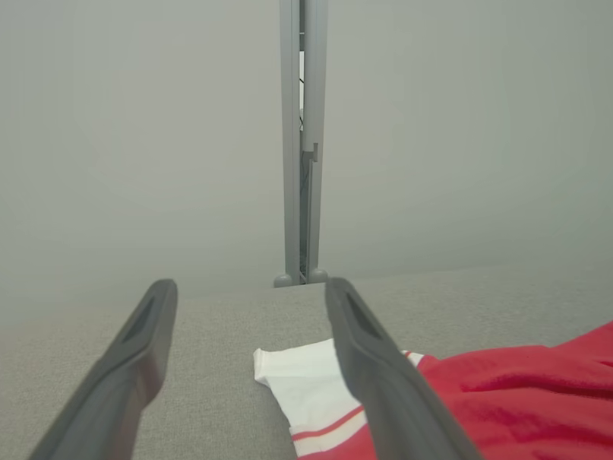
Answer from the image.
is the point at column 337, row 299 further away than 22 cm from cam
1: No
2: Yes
1

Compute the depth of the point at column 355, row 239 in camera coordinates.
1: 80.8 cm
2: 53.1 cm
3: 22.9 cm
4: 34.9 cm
1

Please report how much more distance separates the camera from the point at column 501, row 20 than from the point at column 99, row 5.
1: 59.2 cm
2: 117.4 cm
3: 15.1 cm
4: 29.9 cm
3

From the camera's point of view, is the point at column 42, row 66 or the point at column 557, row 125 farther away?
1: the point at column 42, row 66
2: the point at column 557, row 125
2

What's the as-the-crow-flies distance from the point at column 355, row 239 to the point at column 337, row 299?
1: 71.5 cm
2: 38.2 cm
1

